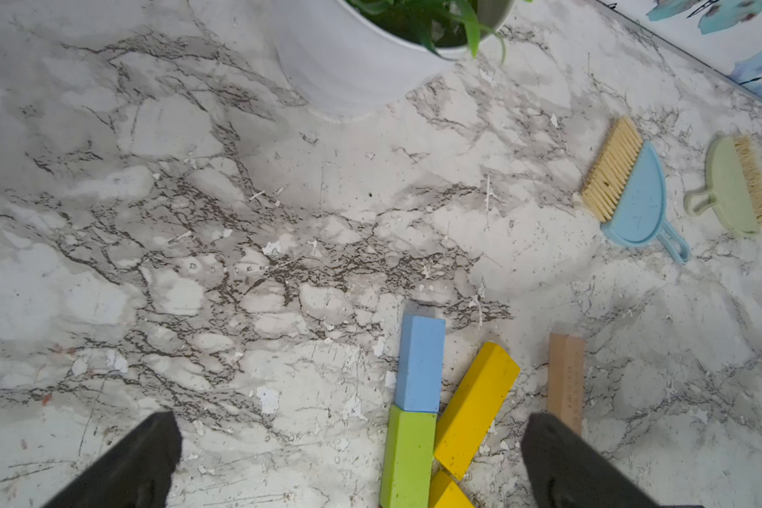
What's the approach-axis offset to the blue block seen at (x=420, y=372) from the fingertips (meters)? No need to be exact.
around 0.12 m
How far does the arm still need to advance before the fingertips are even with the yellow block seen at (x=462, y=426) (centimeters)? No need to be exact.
around 11 cm
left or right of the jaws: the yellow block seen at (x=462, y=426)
right
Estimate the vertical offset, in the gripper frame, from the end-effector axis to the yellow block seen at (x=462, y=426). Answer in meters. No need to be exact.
down by 0.15 m
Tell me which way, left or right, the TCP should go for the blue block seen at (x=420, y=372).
right
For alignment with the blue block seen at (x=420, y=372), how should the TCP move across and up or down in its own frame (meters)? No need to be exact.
right by 0.05 m / down by 0.11 m
